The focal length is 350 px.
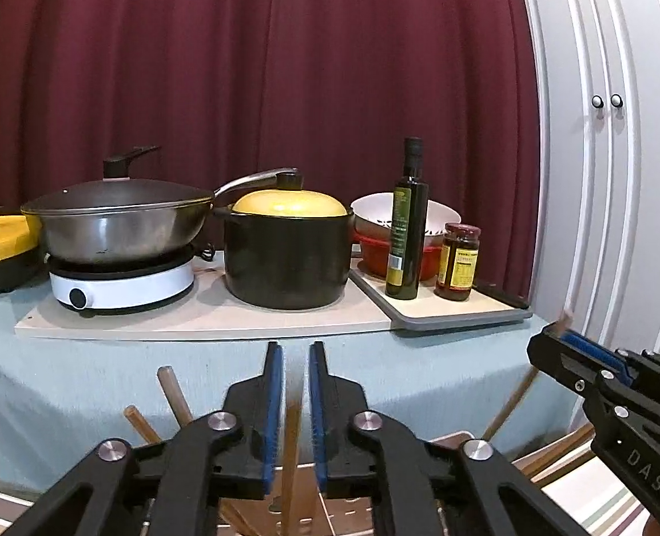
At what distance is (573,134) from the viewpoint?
81.4 cm

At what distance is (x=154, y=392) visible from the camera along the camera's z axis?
37.2 centimetres

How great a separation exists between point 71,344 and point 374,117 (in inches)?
33.83

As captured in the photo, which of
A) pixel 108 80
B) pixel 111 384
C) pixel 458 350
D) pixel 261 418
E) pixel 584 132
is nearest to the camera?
pixel 261 418

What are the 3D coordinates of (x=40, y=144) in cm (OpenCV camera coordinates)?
(-73.1, -32.2, 63.5)

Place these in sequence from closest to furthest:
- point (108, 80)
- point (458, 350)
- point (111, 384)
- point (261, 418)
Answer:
point (261, 418)
point (111, 384)
point (458, 350)
point (108, 80)

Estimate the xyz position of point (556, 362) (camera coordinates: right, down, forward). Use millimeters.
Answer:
(113, 46, 144)

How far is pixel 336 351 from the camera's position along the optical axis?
47.9 centimetres

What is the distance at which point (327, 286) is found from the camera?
1.877 ft

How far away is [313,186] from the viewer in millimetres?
887

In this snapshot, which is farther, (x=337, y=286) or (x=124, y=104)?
(x=124, y=104)

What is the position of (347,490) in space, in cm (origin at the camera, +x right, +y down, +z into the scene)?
(0.5, 4.7, 6.4)

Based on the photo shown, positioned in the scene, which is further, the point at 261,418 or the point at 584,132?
the point at 584,132

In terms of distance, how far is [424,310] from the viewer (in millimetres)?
555

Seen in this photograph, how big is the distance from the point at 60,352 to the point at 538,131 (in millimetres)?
1197

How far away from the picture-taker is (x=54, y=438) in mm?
316

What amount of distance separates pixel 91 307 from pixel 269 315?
0.880ft

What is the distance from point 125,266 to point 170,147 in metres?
0.466

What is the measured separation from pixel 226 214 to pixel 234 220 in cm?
1.6

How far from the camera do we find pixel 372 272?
2.343 ft

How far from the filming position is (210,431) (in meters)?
0.068

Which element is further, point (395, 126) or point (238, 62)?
point (395, 126)

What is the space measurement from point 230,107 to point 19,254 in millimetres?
622
